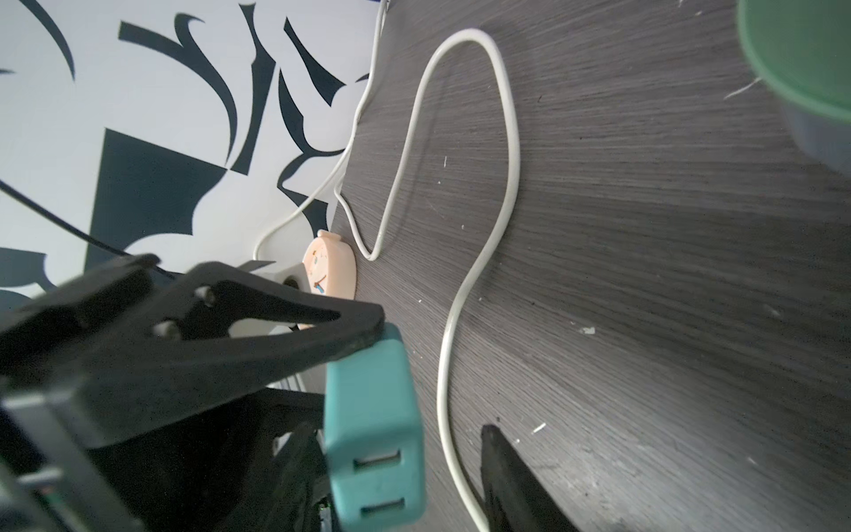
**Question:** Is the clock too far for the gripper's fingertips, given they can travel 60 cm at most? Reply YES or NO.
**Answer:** NO

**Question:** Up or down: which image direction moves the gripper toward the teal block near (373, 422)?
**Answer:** up

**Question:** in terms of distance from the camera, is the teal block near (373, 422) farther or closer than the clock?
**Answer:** closer

